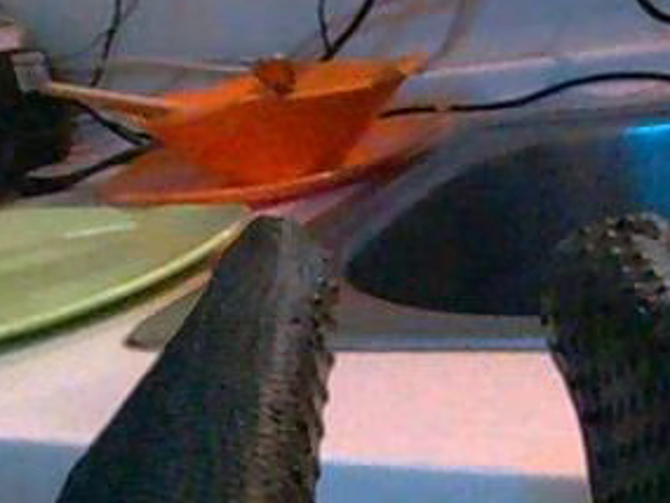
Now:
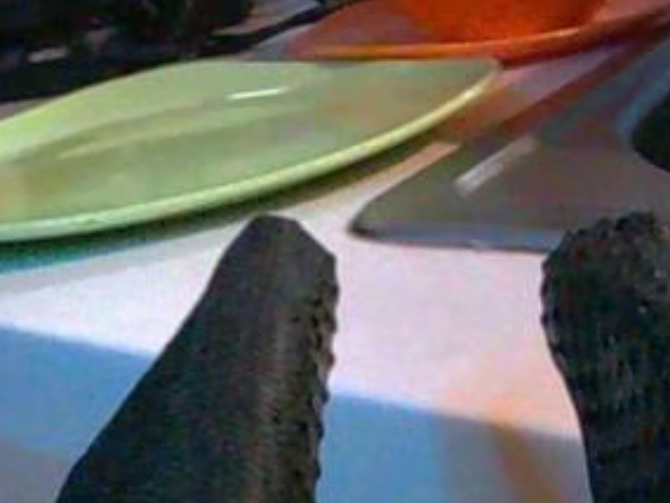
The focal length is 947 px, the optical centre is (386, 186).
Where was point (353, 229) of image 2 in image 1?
[128, 342]
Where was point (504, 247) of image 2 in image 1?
hidden
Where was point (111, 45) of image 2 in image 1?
out of view
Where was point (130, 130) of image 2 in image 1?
out of view
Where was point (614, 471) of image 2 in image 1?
on the gripper
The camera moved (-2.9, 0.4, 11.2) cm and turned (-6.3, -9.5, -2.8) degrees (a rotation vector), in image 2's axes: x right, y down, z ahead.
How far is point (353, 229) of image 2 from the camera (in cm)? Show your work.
In image 1: (128, 342)
Lens distortion: small
Without the rotation = (128, 342) rotated by (6.3, 9.5, 2.8) degrees = (288, 225)
Parallax in x = 288 - 353 = -65 px
Pixels from centre = 288 - 386 = -98 px
Depth = (focal length * move right - pixels from centre * move ahead) / parallax = (947 * (-2.9) - (-98) * 11.2) / (-65) = (-2746.3 - (-1097.6)) / (-65) = -1648.7 / (-65) = 25.4 cm
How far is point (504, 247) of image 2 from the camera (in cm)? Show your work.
In image 1: hidden, so can't triangulate
Depth by eye ~ 22.8 cm
